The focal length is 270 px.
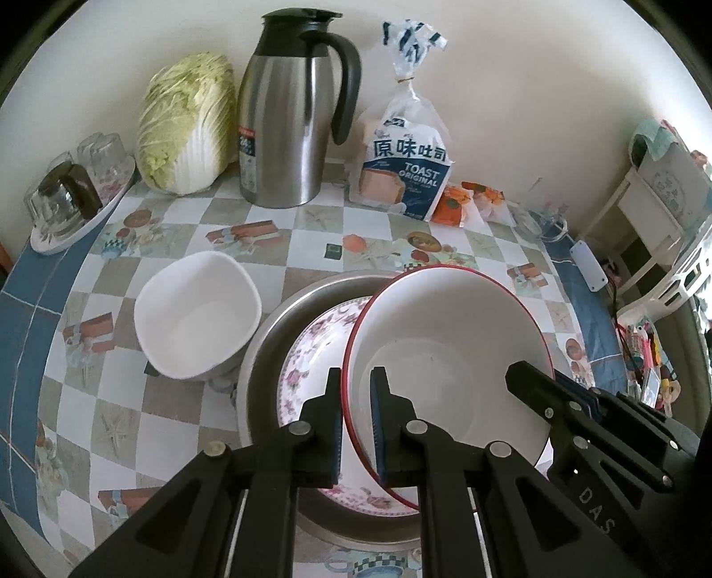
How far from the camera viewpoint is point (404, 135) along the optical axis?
28.5cm

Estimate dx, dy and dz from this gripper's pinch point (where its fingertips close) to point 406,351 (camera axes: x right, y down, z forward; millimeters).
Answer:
(31, -8, 28)

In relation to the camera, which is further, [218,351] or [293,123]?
[293,123]

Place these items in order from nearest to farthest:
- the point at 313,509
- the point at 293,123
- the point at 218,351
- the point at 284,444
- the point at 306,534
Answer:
the point at 284,444 → the point at 313,509 → the point at 306,534 → the point at 218,351 → the point at 293,123

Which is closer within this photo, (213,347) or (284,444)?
(284,444)

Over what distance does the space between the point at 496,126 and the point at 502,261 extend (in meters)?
0.264

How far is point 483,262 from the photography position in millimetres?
385

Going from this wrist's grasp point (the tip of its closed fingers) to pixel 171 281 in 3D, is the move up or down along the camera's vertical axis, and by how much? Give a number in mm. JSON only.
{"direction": "up", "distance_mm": 57}

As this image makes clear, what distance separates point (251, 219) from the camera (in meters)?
0.338

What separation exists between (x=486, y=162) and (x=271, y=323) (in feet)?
1.681

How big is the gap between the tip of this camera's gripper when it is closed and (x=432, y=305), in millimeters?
57

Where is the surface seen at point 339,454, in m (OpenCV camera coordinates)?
(-0.005, 0.046, 0.076)

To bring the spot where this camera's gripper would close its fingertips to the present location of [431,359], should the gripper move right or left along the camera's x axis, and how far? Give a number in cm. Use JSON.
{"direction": "right", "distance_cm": 4.8}

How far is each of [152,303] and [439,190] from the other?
14.66 inches

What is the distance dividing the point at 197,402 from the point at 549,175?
2.442 ft

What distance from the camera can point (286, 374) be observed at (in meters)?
0.188

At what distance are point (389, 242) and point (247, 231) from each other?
0.189 metres

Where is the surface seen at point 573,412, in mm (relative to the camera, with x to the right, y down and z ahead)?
(95, 47, 84)

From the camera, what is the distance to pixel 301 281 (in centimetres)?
30.3

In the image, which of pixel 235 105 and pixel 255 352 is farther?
pixel 235 105

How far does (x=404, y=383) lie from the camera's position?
0.155 meters

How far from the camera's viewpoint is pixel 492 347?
5.82 inches

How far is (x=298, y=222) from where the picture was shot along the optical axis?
0.349 m

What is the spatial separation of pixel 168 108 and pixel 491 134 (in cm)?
52.5

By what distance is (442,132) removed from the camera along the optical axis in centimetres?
29.7

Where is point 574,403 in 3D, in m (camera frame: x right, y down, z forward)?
(0.101, 0.045, 0.089)

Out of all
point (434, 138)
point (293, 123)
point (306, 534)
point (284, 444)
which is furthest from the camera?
point (434, 138)
